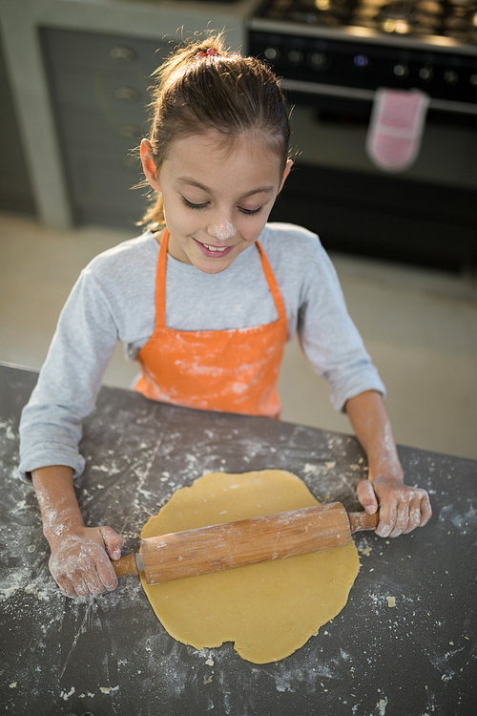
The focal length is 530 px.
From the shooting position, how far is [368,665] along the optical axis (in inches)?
28.4

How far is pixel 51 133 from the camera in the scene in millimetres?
2613

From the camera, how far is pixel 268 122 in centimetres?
79

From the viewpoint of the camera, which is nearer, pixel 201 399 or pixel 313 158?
pixel 201 399

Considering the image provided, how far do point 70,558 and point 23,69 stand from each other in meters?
2.45

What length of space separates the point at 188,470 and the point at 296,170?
1.92m

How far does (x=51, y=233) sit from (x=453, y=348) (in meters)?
2.17

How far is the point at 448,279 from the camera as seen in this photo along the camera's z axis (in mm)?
2709

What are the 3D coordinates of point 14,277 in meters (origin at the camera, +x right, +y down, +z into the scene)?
(-1.12, -0.40, 2.65)

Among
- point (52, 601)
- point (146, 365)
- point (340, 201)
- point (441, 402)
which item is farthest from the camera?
point (340, 201)

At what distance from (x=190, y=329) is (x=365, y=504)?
46cm

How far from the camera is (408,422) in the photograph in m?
2.08

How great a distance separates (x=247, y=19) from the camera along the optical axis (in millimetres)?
2135

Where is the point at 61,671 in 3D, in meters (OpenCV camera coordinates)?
(-0.23, 0.41, 0.70)

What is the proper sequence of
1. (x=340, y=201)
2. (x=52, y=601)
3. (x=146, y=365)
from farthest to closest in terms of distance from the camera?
(x=340, y=201) > (x=146, y=365) > (x=52, y=601)

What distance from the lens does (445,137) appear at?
226 cm

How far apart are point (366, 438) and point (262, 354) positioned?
0.92 feet

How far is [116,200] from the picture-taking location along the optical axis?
281 centimetres

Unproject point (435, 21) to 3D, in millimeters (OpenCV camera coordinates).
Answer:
(799, -1364, 2152)

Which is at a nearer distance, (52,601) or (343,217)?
(52,601)

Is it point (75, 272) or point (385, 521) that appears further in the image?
point (75, 272)

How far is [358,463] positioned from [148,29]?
2.08m

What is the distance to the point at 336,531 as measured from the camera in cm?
82
